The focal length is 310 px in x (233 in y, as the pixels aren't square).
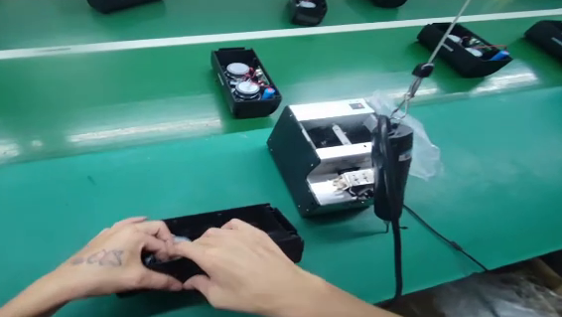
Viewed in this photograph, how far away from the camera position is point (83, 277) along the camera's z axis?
266 mm

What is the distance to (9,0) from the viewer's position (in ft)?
2.426

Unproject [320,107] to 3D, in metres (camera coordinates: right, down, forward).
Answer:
(0.053, -0.099, 0.470)

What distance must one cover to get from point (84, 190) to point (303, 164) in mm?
343

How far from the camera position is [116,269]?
28.6 cm

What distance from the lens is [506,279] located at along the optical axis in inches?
39.63

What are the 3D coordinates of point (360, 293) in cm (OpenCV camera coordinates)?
(9.6, 22.9, 45.2)

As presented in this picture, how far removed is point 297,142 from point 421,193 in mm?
281

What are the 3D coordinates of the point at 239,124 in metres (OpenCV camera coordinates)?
(-0.087, -0.091, 0.624)

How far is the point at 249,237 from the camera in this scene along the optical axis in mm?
329

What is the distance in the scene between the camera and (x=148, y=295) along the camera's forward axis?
383 mm

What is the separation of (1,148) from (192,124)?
1.137ft

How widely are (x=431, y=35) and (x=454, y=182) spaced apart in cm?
61.9

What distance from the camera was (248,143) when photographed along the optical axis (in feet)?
1.877

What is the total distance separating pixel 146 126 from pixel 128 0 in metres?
0.604

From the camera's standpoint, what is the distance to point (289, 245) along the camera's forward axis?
0.398 m

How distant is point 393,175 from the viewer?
0.368m
